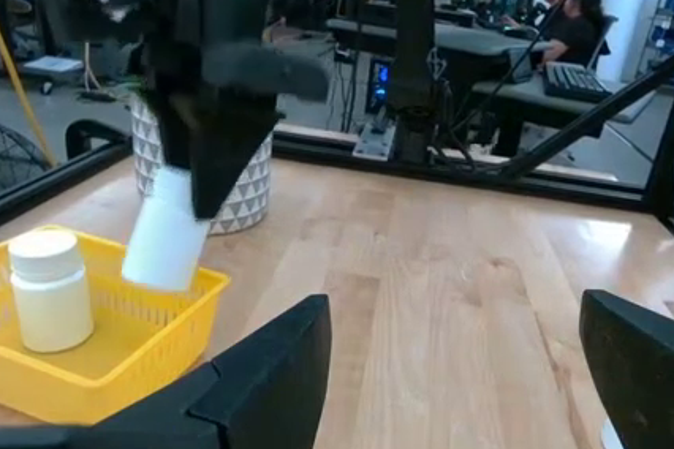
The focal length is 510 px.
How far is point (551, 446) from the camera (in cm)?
32.5
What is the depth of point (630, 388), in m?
0.086
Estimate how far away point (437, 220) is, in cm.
62.4
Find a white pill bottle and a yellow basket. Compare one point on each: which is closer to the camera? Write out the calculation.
White pill bottle: pixel (46, 261), depth ≈ 30.3 cm
Yellow basket: pixel (71, 386), depth ≈ 25.4 cm
Depths: 25.4 < 30.3
Closer: yellow basket
